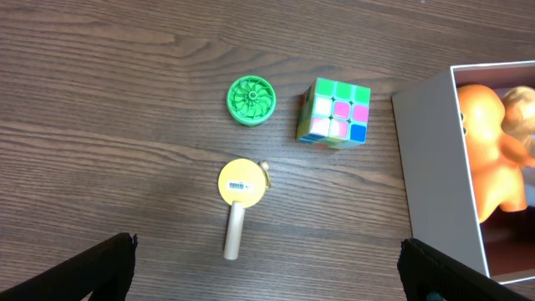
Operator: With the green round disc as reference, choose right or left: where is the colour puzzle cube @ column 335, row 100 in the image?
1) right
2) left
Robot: 1)
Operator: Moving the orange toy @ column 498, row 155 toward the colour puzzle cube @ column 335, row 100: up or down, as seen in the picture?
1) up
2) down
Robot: 1)
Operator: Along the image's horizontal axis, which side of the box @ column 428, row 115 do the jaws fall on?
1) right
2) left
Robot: 2)
